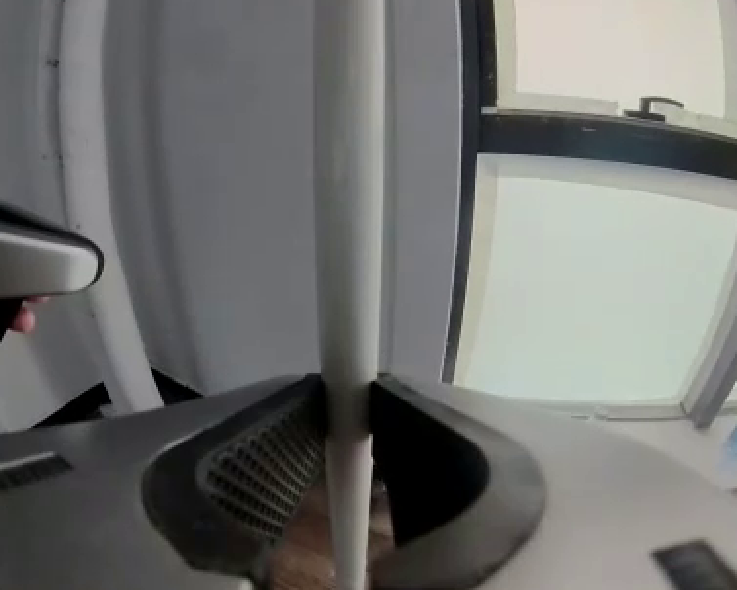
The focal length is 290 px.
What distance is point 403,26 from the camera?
308mm

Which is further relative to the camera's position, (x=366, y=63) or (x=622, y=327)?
(x=622, y=327)

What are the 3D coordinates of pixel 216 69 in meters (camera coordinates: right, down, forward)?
(-0.301, -0.431, 0.426)

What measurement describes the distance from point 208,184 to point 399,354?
52.4cm

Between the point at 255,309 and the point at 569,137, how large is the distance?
32.00 inches

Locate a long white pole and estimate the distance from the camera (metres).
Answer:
(348, 112), 0.068 metres

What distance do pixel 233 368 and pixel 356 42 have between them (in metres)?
0.859

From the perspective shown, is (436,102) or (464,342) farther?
(464,342)

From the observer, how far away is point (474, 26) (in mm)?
452

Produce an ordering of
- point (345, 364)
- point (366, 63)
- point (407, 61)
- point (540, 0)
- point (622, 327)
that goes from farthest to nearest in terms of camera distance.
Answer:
1. point (622, 327)
2. point (540, 0)
3. point (407, 61)
4. point (345, 364)
5. point (366, 63)

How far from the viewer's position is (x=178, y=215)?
61.5 centimetres

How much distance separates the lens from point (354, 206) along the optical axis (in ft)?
0.257

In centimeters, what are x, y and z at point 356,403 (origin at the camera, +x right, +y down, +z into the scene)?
(-0.4, 3.9, 10.6)

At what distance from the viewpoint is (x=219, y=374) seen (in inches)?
32.54

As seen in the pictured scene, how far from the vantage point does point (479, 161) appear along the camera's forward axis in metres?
0.645

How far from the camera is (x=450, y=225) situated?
41.8 centimetres

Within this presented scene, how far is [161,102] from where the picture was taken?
49.5cm

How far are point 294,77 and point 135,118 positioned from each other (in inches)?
19.73
